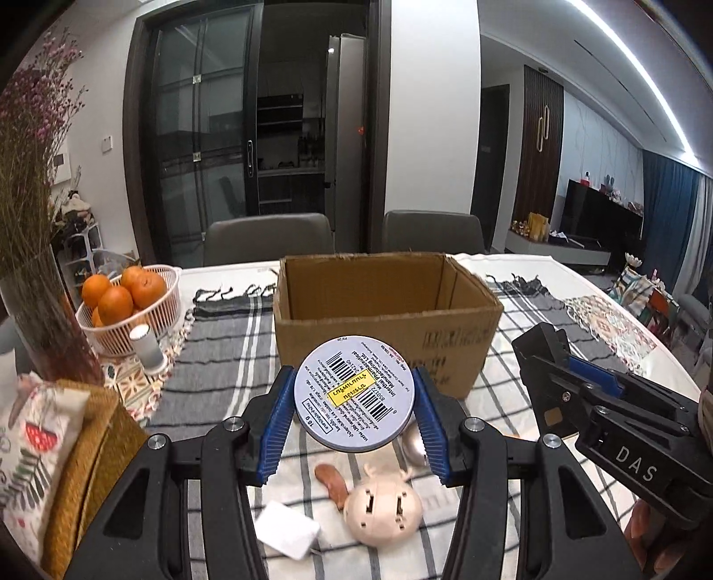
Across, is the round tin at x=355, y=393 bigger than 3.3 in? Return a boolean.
false
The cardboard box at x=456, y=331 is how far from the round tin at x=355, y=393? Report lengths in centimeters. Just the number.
18.2
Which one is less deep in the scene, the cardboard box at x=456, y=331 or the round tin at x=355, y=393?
round tin
